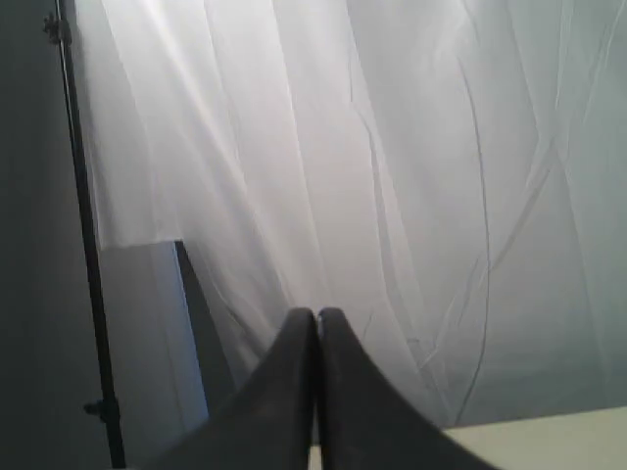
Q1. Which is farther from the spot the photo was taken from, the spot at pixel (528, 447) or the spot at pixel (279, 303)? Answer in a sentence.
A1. That would be the spot at pixel (279, 303).

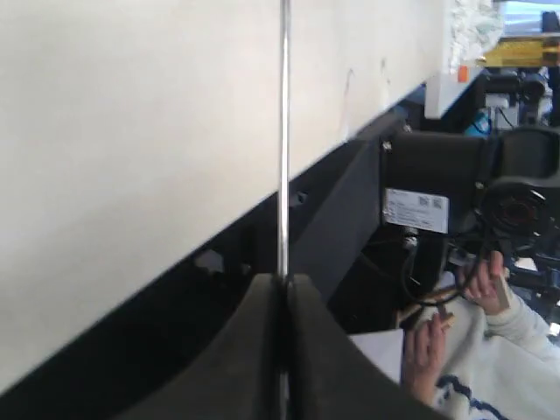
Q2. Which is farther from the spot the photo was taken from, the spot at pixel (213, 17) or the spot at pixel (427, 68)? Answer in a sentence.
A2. That would be the spot at pixel (427, 68).

